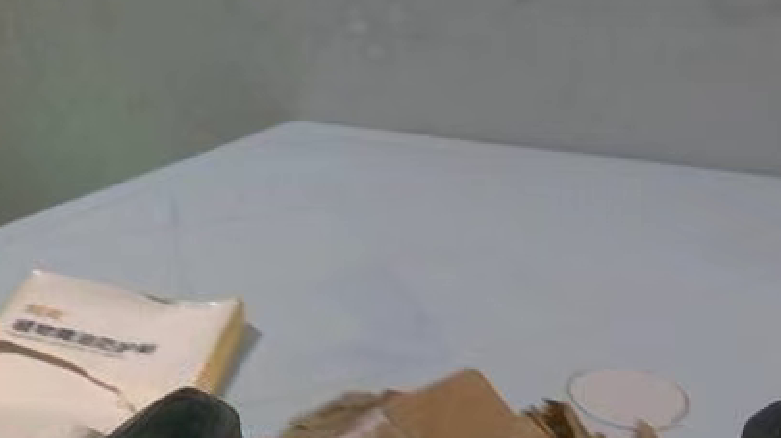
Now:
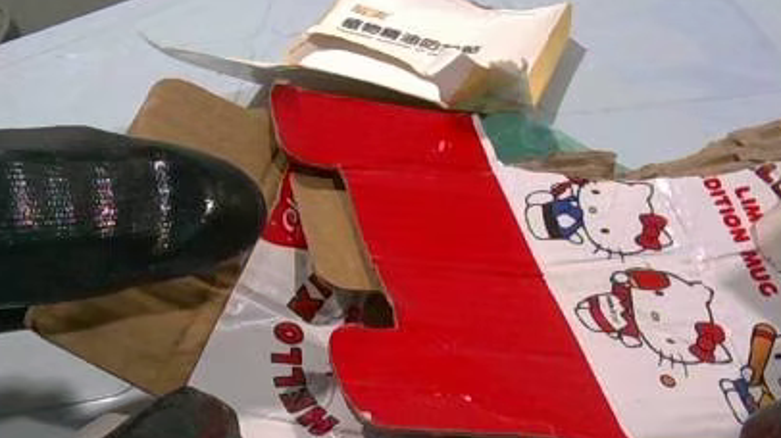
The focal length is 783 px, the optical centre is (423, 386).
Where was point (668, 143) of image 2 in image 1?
[285, 408]
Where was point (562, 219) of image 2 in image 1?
out of view
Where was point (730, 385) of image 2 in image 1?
out of view
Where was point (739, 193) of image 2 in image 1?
out of view
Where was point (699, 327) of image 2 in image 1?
out of view
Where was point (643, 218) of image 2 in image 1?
out of view
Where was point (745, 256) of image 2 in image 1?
out of view
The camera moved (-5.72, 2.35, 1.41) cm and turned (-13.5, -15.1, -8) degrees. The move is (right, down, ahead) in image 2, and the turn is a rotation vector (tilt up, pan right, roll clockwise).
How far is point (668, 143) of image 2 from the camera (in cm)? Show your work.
In image 1: (285, 408)
Lens distortion: small
With the camera's turn undone = (285, 408) rotated by (13.5, 15.1, 8) degrees = (504, 216)
Parallax in x = 504 - 668 = -164 px
Pixels from centre = 504 - 423 = 81 px
Depth = (focal length * move right - pixels from centre * move ahead) / parallax = (783 * (-5.72) - 81 * 1.41) / (-164) = (-4478.76 - 114.21) / (-164) = -4592.97 / (-164) = 28.0 cm
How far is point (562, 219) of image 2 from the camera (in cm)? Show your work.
In image 1: out of view, so can't triangulate
Estimated depth: about 20.2 cm
